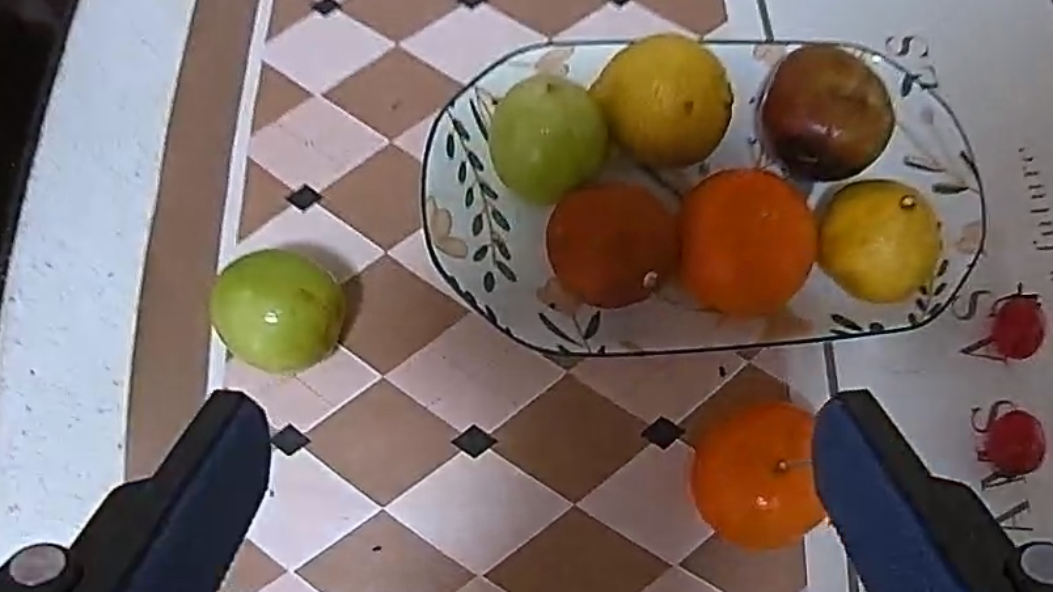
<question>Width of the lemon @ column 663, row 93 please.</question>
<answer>0.060 meters, roughly.</answer>
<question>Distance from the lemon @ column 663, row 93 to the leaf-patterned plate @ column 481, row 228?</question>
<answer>That's roughly 0.104 meters.</answer>
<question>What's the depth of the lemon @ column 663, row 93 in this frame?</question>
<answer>About 0.345 meters.</answer>
